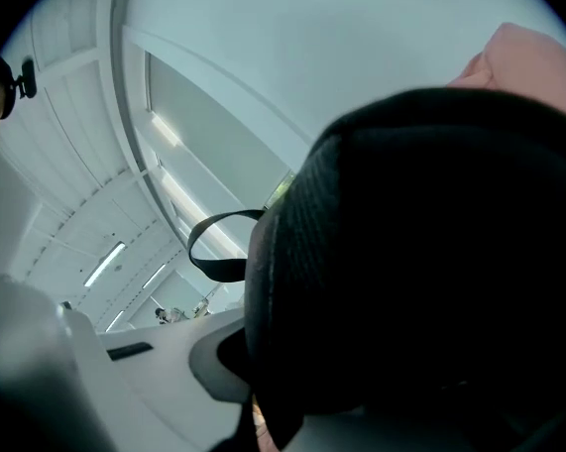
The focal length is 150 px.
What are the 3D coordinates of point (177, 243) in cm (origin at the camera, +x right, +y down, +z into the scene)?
(-396.7, 63.6, 497.8)

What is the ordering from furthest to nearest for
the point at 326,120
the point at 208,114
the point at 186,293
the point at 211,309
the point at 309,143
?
the point at 186,293 → the point at 211,309 → the point at 208,114 → the point at 309,143 → the point at 326,120

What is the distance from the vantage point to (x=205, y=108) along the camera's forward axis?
0.686 metres

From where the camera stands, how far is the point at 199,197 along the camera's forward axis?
3.368 feet

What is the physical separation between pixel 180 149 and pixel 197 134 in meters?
0.342

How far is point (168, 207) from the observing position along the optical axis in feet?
9.571

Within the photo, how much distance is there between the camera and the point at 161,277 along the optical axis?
192.18 inches

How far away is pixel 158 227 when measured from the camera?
3.526 m

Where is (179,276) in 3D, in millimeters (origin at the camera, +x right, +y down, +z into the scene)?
(-4449, 2127, 5538)

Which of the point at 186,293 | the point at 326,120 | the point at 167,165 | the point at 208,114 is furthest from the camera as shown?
the point at 186,293

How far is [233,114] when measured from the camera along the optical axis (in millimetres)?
390

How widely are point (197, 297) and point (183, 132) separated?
21.759ft

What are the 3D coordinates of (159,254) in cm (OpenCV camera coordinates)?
(-454.6, 100.8, 454.4)

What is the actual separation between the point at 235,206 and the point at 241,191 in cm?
14.4

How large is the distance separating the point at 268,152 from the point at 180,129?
36.06 inches

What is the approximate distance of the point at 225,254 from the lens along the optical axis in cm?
201.4

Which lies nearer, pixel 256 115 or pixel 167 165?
pixel 256 115

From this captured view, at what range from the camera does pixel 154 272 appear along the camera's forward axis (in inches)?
180.30

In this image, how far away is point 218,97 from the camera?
36.9 cm

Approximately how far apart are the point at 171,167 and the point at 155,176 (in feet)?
4.239

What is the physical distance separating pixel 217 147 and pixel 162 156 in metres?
0.610

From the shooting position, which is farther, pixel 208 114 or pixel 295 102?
pixel 208 114

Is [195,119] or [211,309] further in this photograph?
[211,309]
